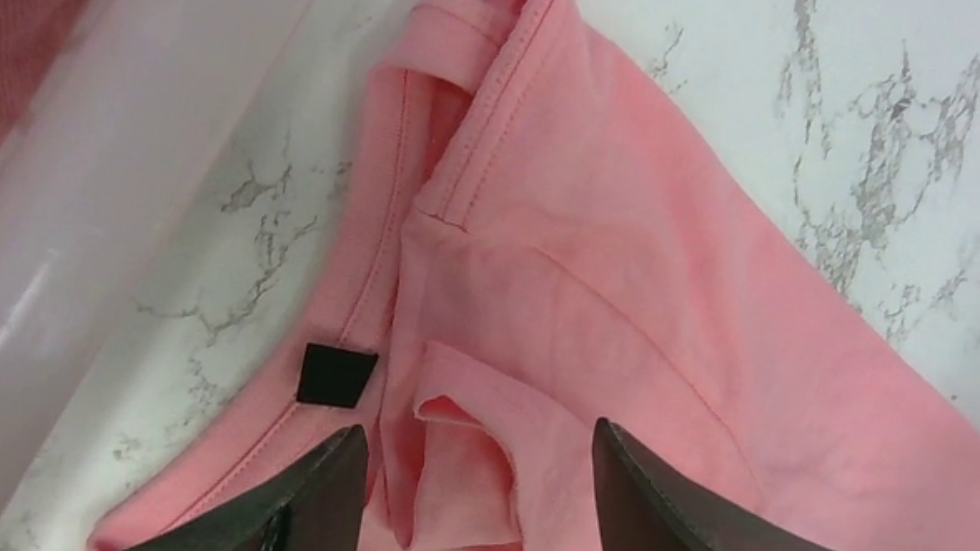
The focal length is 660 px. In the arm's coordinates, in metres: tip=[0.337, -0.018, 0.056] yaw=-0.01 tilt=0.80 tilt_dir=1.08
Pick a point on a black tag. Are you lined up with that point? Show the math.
Black tag: pixel (335, 375)
Going straight down, the gripper lands at: (437, 415)
Gap right in the image ~ -0.023 m
Gap up in the image ~ 0.011 m
Image right, in the arm's axes = (cos(yaw), sin(yaw)) = (cos(-0.01), sin(-0.01)) = (1.000, -0.010)
Image up, in the arm's axes = (-sin(yaw), cos(yaw)) = (0.010, 1.000)
Move = gap right * image right + gap up * image up = -0.023 * (1.000, -0.010) + 0.011 * (0.010, 1.000) = (-0.023, 0.011) m
Target = tip + move = (0.337, -0.018) + (-0.023, 0.011) = (0.314, -0.007) m
Distance to move = sqrt((-0.023)**2 + 0.011**2) = 0.025 m
Lined up (within 0.02 m)? 0.025 >= 0.02, so no
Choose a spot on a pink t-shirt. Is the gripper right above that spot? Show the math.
Pink t-shirt: pixel (553, 265)
Going straight down, the gripper lands at: (437, 415)
Gap right in the image ~ 0.044 m
Gap up in the image ~ 0.037 m
Image right, in the arm's axes = (cos(yaw), sin(yaw)) = (cos(-0.01), sin(-0.01)) = (1.000, -0.010)
Image up, in the arm's axes = (-sin(yaw), cos(yaw)) = (0.010, 1.000)
Move = gap right * image right + gap up * image up = 0.044 * (1.000, -0.010) + 0.037 * (0.010, 1.000) = (0.044, 0.037) m
Target = tip + move = (0.337, -0.018) + (0.044, 0.037) = (0.381, 0.019) m
Distance to move = sqrt(0.044**2 + 0.037**2) = 0.057 m
Lined up (within 0.02 m)? 0.057 >= 0.02, so no
